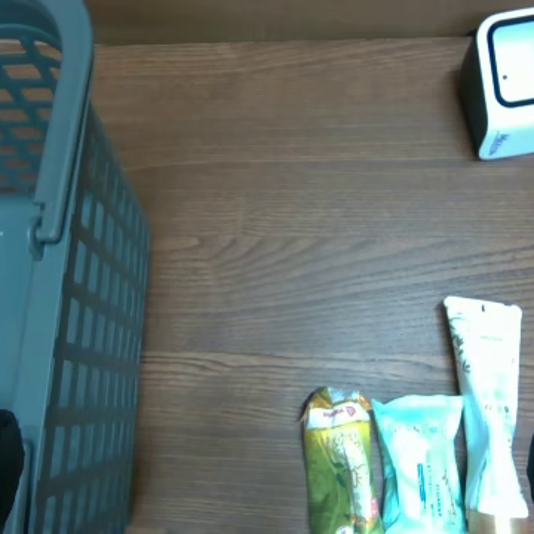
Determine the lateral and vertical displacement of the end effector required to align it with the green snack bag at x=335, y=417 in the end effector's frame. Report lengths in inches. 2.3 to the right, 9.0 down
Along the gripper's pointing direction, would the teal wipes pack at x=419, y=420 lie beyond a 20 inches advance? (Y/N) N
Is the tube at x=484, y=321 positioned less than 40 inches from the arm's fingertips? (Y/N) Y
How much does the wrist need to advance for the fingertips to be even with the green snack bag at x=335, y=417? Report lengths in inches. 9.8
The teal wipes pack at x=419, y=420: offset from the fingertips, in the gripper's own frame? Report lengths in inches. 5.3 to the right, 9.4 down, 10.0 forward
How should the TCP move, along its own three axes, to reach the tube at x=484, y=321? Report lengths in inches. 8.0 to the right, 6.8 down, 12.4 forward
